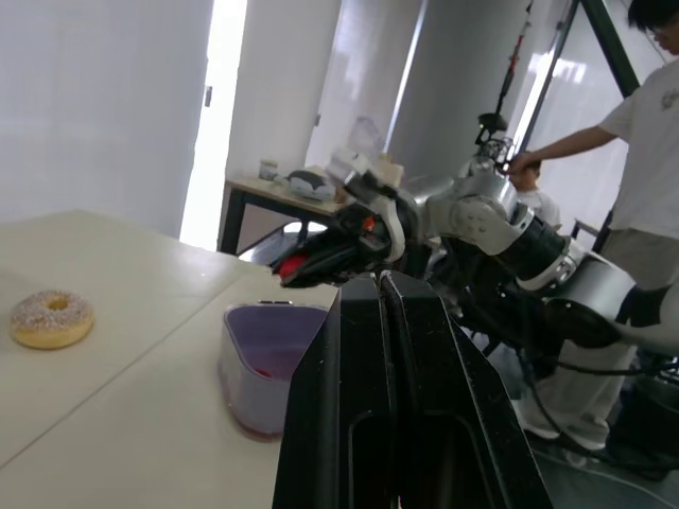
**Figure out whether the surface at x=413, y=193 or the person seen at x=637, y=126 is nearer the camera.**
The surface at x=413, y=193

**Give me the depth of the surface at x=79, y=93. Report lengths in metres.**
About 0.859 m

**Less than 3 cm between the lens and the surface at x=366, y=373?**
No

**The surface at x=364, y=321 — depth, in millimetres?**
About 70 mm

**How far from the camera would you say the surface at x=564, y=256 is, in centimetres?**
About 36.5 cm

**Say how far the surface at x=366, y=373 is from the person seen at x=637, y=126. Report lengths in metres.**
About 1.299 m

